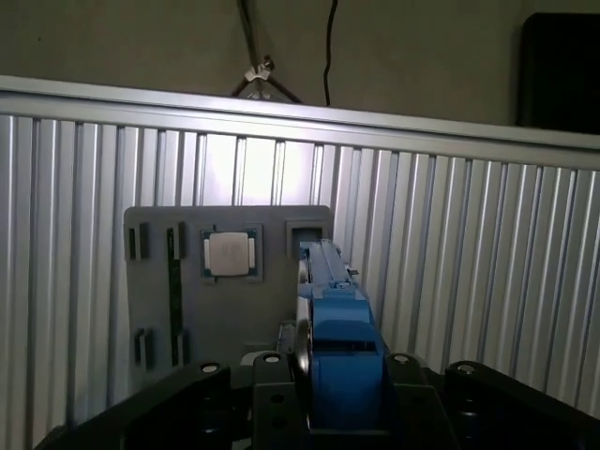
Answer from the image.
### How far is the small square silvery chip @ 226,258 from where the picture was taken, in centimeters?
36.0 cm or so.

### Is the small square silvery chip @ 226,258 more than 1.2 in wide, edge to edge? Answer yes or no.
Yes

